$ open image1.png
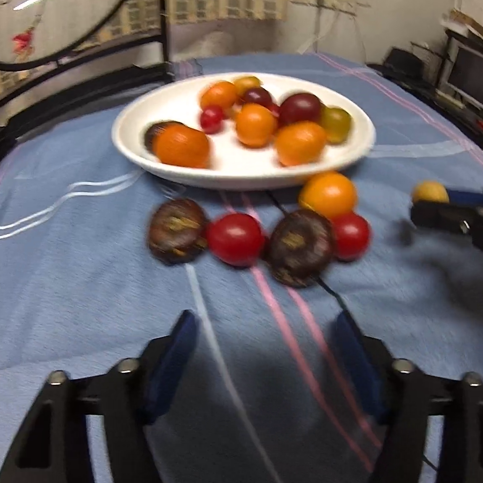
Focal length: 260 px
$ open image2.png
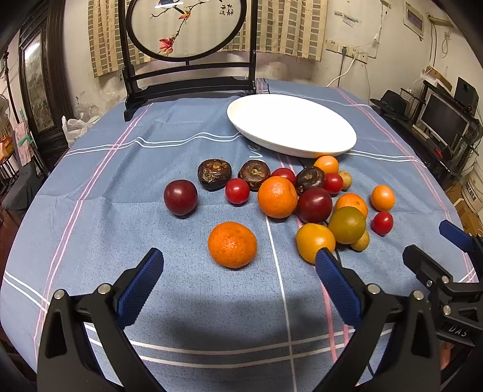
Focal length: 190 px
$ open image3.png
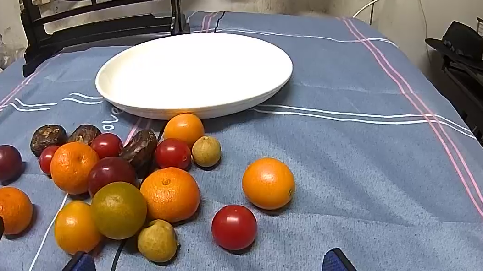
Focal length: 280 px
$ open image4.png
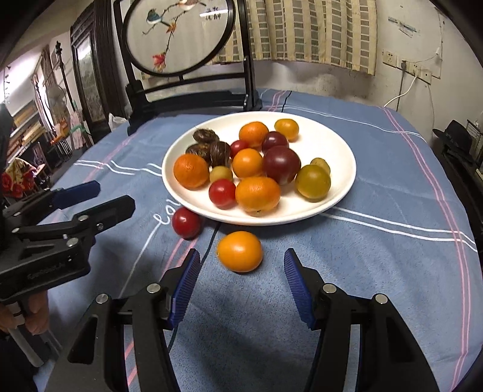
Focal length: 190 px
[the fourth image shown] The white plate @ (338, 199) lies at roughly 15.9 centimetres from the camera.
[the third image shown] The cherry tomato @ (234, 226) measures 2.9 centimetres across.
